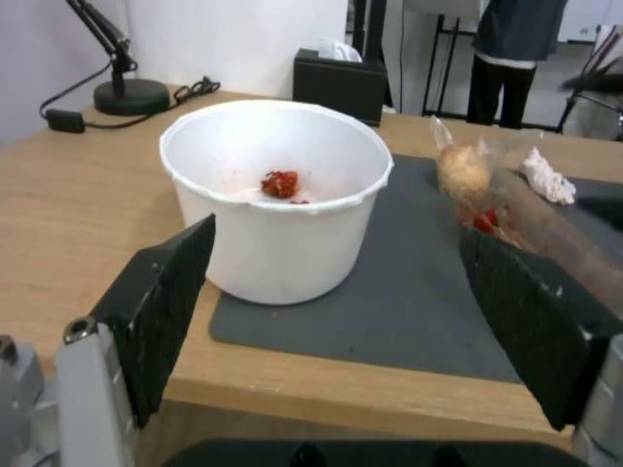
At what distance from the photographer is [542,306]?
0.085 meters

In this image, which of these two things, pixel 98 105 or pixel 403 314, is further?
pixel 98 105

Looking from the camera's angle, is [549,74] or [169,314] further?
[549,74]

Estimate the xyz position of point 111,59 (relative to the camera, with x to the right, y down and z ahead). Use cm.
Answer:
(-40.6, -26.9, 64.2)

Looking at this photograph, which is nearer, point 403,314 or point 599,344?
point 599,344

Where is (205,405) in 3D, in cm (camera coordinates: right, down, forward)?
(-8.5, 10.4, 25.4)

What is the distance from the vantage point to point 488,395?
0.260 meters

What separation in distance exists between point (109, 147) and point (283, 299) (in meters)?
0.413

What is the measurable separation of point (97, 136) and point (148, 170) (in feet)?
0.514

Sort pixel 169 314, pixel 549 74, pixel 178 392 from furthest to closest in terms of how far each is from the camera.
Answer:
pixel 549 74, pixel 178 392, pixel 169 314

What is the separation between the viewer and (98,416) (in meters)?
0.061

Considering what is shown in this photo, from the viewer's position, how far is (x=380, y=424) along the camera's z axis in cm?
25.1

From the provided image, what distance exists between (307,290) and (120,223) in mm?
246

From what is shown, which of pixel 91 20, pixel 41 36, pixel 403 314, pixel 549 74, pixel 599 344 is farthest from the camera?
pixel 549 74

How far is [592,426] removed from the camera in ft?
0.245

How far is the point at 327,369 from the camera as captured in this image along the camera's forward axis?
26.6cm

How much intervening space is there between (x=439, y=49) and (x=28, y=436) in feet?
10.044

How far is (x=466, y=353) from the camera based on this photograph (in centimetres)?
28.6

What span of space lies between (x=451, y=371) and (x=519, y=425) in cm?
5.5

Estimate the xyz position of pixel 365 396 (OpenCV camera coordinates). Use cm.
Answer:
(4.3, 9.7, 25.1)

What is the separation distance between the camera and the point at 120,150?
51.8cm

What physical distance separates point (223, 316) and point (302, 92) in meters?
0.495

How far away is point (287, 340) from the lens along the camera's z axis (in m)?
0.282
